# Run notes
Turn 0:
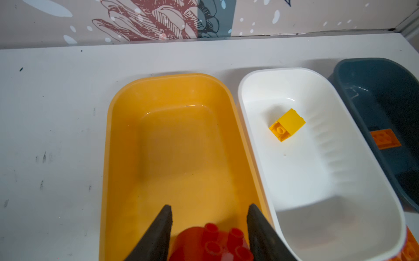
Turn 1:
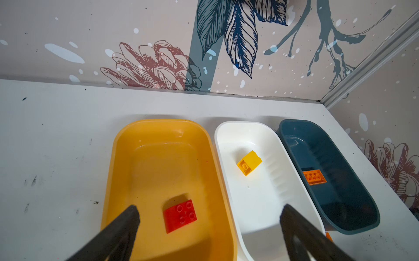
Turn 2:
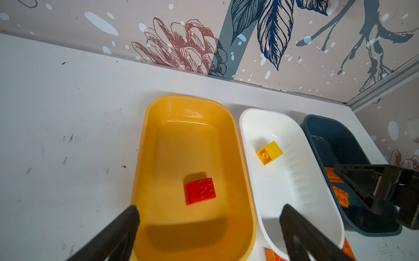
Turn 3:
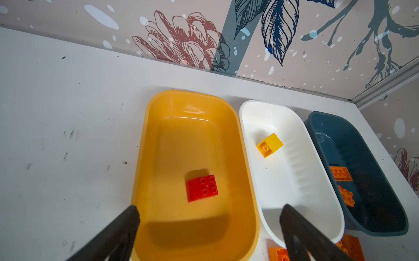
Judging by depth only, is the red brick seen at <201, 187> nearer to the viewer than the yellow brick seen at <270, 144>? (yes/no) Yes.
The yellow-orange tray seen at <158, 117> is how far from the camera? Around 282 millimeters.
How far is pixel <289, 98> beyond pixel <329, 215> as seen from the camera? Around 221 millimeters.
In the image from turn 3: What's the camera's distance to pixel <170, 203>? Around 233 millimeters.
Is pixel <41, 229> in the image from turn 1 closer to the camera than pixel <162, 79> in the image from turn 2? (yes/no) Yes.
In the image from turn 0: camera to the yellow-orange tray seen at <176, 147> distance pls Around 235 millimeters.
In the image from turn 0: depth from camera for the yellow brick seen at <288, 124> Around 237 millimeters.
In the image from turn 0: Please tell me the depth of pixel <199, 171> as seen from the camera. Around 224 millimeters.
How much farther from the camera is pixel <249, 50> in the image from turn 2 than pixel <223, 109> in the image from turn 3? 135 millimeters.
